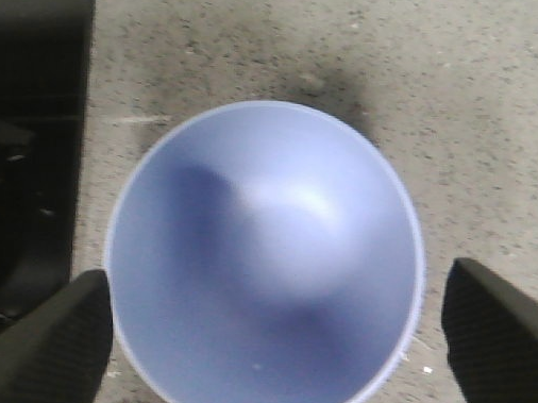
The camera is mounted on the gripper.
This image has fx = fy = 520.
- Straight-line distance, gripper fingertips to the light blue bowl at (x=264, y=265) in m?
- 0.188m from the fingertips.
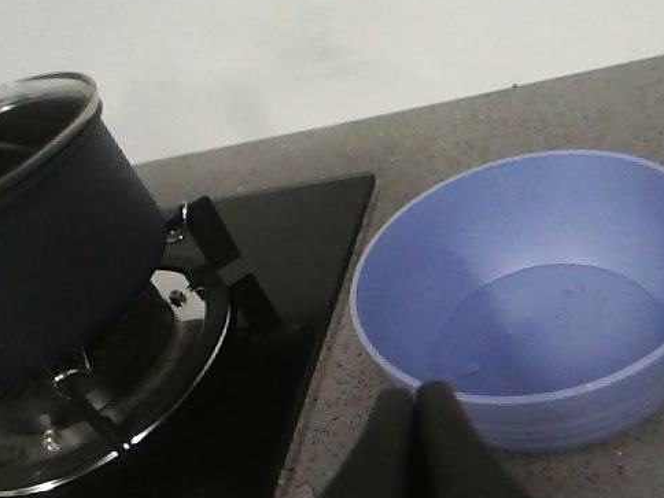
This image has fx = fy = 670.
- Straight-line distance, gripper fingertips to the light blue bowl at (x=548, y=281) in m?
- 0.234m from the fingertips.
